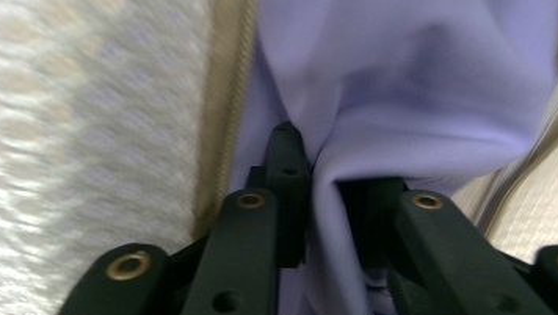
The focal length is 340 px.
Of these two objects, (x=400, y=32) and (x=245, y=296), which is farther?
(x=400, y=32)

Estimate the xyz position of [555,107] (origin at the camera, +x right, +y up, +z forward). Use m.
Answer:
(0.091, 0.016, 0.106)

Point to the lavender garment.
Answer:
[402, 72]

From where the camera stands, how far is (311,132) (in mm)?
98

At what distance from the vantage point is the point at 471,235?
0.059 metres

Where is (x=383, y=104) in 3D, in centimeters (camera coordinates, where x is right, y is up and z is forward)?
(3.1, 1.6, 9.9)

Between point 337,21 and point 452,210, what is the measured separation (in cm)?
5.6

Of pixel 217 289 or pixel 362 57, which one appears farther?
pixel 362 57

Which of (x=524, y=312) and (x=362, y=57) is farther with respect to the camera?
(x=362, y=57)

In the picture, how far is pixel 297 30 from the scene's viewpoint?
0.305 feet

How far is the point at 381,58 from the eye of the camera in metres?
0.093

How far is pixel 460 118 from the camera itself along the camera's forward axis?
9.6 cm

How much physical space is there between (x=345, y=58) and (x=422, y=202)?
4.5 centimetres

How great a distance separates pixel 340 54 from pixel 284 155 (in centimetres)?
3.2

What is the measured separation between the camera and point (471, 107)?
0.314ft

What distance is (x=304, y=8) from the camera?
0.298ft

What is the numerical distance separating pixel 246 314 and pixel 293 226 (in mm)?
37

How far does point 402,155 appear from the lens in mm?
85
